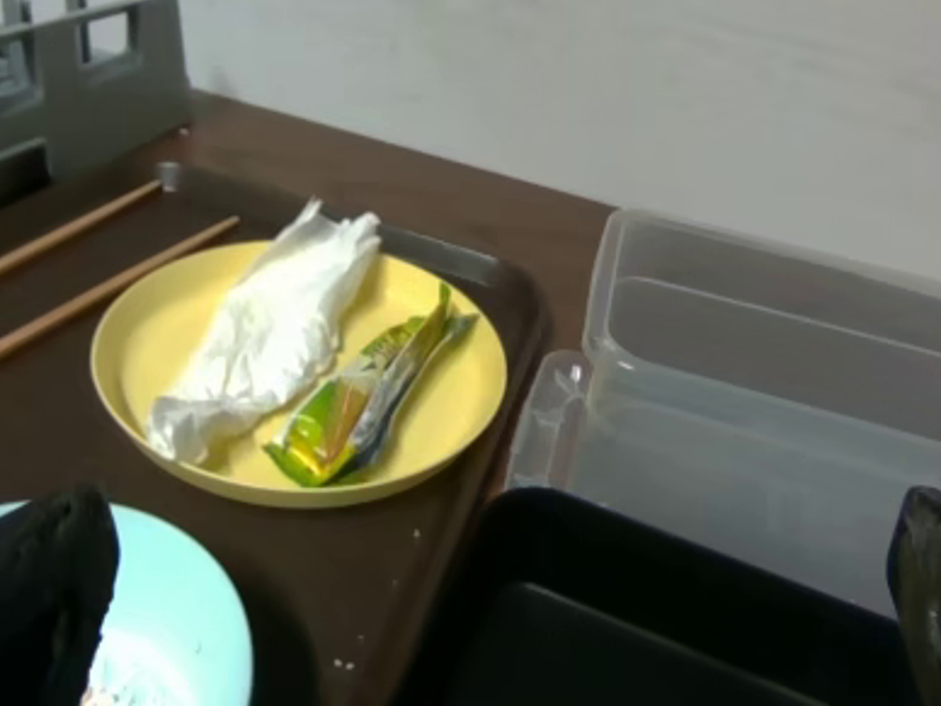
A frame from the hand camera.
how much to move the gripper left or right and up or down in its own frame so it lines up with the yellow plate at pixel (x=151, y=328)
6.4 in to the left, 4.4 in down.

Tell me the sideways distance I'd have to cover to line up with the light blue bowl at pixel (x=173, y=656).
3.7 in to the left.

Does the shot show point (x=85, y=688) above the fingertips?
No.

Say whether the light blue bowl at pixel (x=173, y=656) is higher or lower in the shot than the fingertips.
Lower.

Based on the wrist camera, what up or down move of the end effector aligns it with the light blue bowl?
5.1 in down.

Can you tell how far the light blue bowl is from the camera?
9.1 in.

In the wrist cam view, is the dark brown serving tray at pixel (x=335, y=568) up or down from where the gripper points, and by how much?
5.9 in down.

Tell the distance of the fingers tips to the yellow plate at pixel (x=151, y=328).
12.7 in.

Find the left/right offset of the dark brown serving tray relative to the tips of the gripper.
2.3 in to the left.

